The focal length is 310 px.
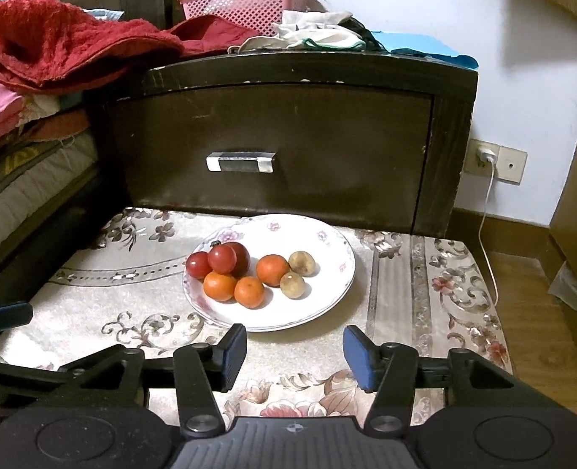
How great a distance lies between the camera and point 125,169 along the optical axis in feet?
1.513

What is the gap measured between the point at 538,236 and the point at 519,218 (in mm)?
91

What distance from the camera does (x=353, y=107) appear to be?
1.068 ft

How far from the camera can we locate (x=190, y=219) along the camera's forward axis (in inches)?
17.91

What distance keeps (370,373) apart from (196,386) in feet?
0.170

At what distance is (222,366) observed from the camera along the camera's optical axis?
0.289ft

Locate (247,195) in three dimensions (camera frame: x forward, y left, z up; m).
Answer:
(0.433, 0.057, 0.055)

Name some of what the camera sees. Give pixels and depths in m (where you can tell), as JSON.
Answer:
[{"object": "white flowered plate", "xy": [316, 308]}, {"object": "drawer", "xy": [274, 148], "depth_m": 0.381}]

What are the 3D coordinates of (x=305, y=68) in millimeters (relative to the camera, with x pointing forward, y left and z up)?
(310, -17, 184)

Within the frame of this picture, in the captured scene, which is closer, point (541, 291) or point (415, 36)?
point (415, 36)

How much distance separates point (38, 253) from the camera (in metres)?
0.355

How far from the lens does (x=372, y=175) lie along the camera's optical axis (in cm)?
36.7

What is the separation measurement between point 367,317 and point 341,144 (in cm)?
19.9

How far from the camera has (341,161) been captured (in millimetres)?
367

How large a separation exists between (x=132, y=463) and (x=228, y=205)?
424 mm

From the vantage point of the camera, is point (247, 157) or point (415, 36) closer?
point (247, 157)

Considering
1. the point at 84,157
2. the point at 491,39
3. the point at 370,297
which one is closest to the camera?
the point at 370,297

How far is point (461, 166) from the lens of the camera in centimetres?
32.4
